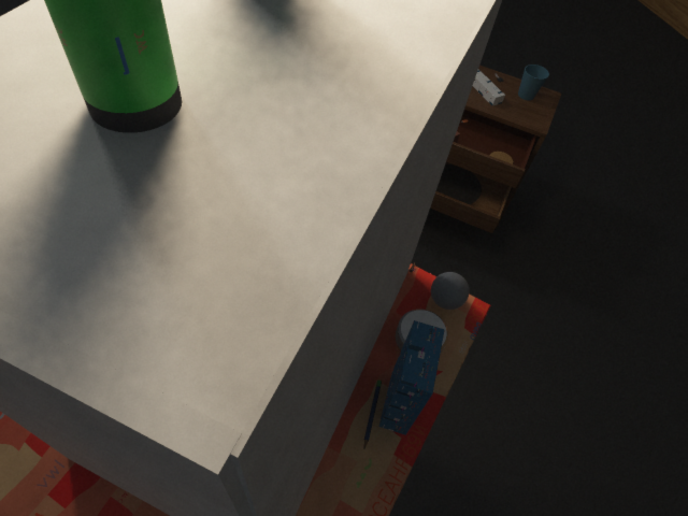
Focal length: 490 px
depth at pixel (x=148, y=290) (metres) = 0.242
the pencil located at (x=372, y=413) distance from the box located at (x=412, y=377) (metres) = 0.172
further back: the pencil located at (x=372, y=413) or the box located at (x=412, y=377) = pencil
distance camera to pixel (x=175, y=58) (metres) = 0.354
